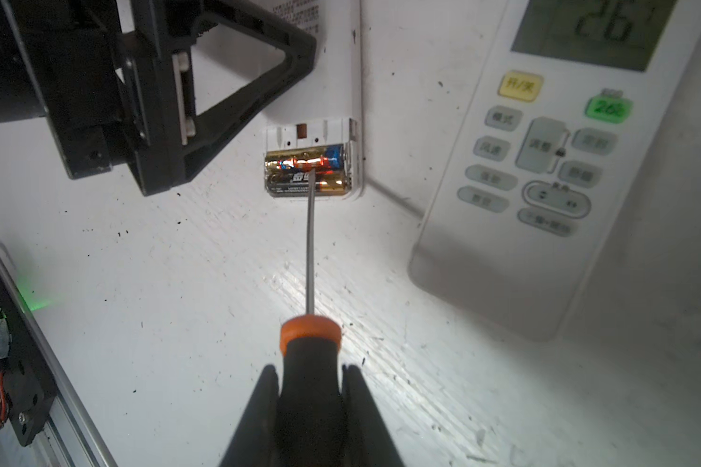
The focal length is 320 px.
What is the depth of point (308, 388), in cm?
7.5
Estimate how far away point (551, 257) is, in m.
0.107
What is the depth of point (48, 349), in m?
0.297
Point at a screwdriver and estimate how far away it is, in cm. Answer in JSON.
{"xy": [311, 426], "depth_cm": 6.8}
